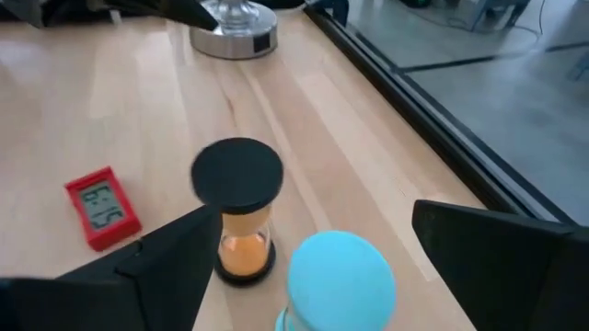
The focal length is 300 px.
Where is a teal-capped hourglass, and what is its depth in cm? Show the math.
Position in the image: (340, 281)
Endpoints: (287, 280), (394, 280)
Apparent span = 394 - 287 = 107 px
Actual span ≈ 4.3 cm
Depth = focal length * actual span / apparent span = 300 * 4.3 / 107 = 12.1 cm
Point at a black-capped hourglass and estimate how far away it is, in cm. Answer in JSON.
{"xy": [237, 213], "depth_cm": 14.2}
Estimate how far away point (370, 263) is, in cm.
12.5
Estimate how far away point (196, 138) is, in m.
0.302
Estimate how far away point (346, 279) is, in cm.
12.0
